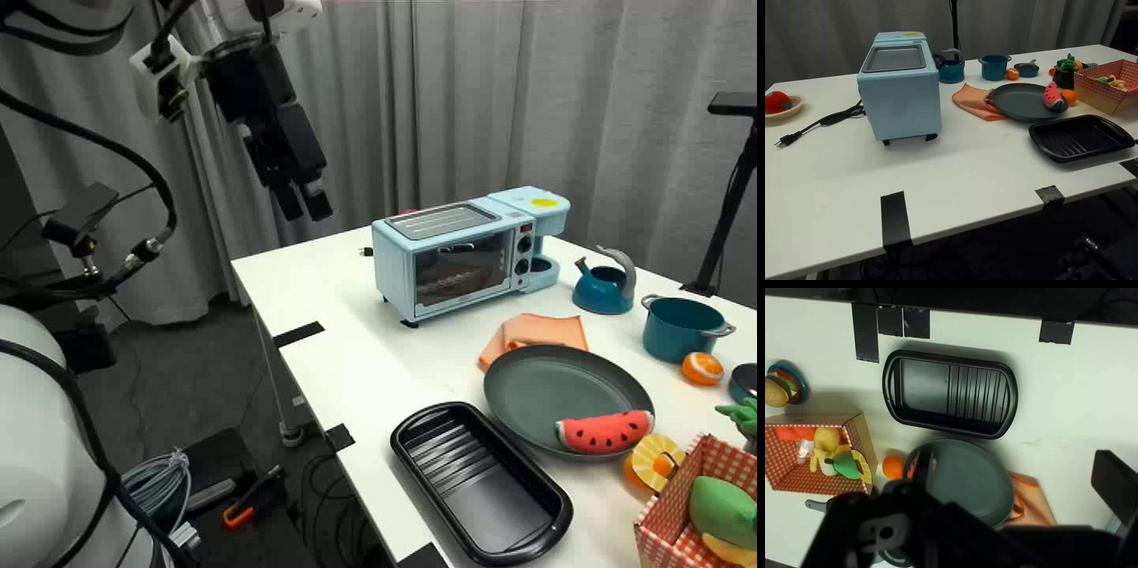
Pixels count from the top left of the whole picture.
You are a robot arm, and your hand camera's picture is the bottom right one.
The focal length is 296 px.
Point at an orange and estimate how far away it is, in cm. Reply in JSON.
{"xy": [892, 466], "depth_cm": 65.3}
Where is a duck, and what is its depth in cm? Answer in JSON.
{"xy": [826, 440], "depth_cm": 64.1}
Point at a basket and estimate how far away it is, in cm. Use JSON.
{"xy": [839, 484], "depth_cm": 69.7}
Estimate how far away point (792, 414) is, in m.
0.70
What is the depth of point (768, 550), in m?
1.05
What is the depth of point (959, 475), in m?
0.66
